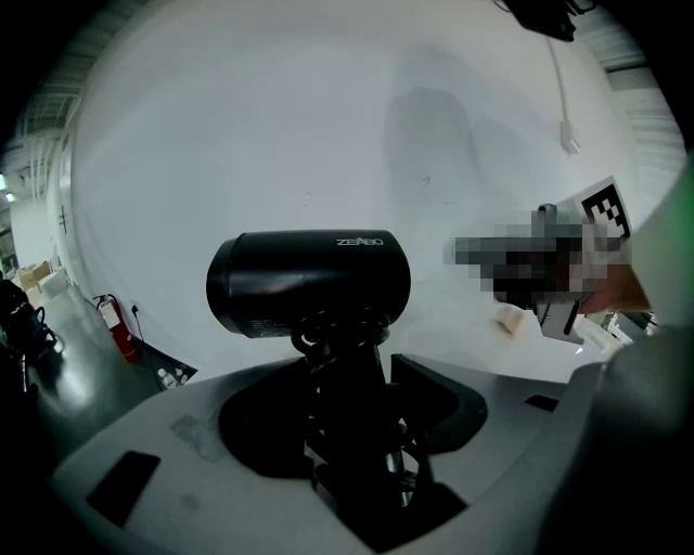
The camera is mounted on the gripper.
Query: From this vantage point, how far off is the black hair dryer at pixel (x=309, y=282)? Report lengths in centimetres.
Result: About 9.5 cm.
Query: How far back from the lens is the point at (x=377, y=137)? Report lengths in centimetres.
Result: Depth: 26.3 cm.
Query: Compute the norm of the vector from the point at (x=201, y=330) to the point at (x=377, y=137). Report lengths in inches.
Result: I'd say 31.4 in.
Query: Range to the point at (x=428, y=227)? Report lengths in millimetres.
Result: That's 327 mm.
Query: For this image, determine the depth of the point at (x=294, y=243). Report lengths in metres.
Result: Looks like 0.101 m.
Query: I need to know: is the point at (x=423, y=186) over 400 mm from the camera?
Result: no
